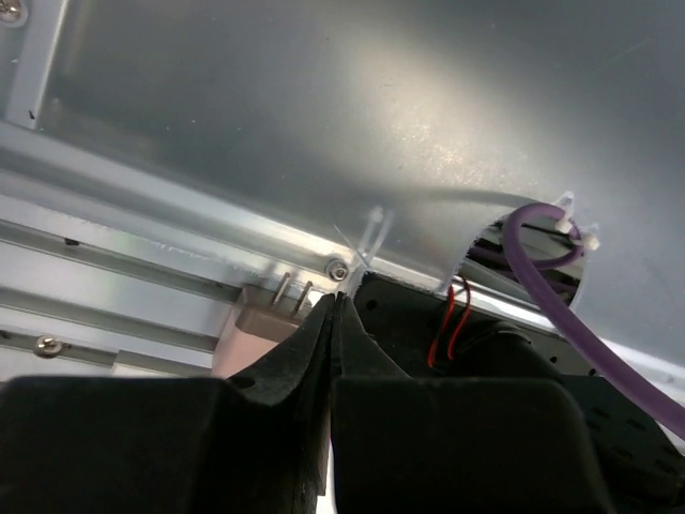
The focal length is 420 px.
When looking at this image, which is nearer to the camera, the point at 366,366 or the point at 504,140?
the point at 366,366

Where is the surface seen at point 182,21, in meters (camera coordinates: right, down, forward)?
(-0.068, -0.094, 0.168)

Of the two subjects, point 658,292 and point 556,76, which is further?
point 658,292

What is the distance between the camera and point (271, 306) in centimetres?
20.1

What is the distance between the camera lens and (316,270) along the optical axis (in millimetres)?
218

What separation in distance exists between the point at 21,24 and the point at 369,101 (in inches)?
5.43

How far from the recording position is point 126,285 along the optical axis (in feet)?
0.64

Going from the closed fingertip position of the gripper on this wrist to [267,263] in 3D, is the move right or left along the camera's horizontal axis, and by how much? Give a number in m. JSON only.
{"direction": "left", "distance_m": 0.036}

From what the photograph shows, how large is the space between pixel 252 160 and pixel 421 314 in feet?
0.41

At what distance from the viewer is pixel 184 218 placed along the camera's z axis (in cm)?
19.2

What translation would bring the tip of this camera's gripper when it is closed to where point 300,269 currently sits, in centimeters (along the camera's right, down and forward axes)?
(-2.0, -1.1, 6.4)

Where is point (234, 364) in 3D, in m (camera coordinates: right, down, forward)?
(-0.054, 0.051, 0.195)

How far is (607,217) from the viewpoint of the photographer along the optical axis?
0.847 feet

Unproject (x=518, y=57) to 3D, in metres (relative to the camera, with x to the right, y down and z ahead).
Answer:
(0.084, -0.099, 0.210)

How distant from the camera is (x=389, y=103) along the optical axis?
0.654ft

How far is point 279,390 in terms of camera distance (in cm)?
7.0

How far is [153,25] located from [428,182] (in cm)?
14.1

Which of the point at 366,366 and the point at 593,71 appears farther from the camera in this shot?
the point at 593,71

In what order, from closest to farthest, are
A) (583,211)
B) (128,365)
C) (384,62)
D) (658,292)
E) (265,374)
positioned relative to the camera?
(265,374)
(384,62)
(128,365)
(583,211)
(658,292)

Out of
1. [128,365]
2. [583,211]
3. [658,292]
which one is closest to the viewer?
[128,365]

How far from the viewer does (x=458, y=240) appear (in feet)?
0.77

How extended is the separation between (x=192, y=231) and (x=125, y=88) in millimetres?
65

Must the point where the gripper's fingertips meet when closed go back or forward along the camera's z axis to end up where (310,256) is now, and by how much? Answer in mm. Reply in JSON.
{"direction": "forward", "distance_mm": 65}

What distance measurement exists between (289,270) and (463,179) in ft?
0.34

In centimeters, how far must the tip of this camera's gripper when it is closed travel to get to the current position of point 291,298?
7.0

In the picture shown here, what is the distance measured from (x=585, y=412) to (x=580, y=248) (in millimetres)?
129

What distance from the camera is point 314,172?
0.20m
